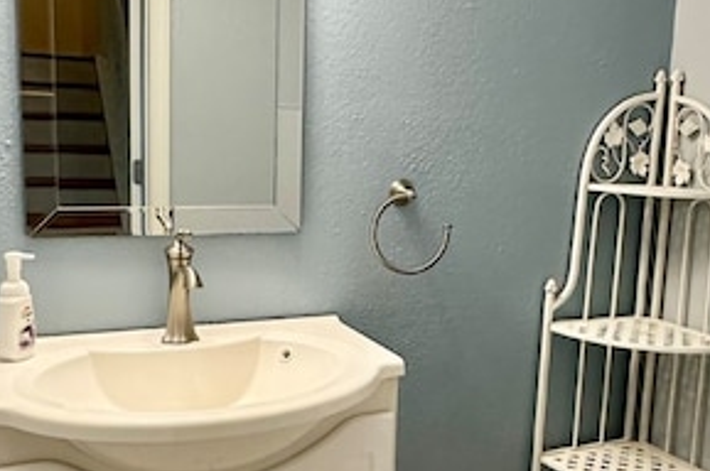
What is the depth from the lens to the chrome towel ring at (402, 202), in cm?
188.8
